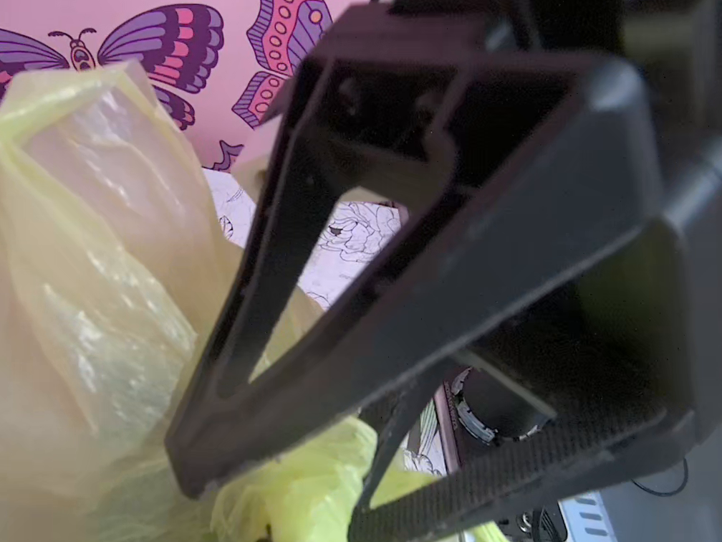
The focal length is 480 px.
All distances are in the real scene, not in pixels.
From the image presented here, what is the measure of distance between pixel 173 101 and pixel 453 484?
21.79 inches

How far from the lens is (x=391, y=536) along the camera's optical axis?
0.358 feet

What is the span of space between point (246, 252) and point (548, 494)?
0.258 feet

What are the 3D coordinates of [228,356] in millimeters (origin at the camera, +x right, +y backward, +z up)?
(-25, -86, -15)

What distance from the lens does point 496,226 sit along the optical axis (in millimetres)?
59

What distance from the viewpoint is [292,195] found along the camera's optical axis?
3.58 inches

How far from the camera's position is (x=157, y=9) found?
485 mm

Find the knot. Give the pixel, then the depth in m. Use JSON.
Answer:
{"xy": [290, 534], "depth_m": 0.087}

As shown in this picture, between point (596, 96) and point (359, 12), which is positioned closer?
point (596, 96)

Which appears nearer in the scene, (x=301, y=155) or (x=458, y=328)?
(x=458, y=328)

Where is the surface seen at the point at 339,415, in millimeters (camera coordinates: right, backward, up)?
(-4, -73, -21)

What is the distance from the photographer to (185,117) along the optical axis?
56.5 cm

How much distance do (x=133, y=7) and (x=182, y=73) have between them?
7.6 cm

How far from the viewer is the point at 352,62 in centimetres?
8.4

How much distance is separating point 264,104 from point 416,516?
1.732 feet

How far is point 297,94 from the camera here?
0.094 metres

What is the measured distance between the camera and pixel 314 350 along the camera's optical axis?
72 millimetres

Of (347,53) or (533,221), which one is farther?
(347,53)
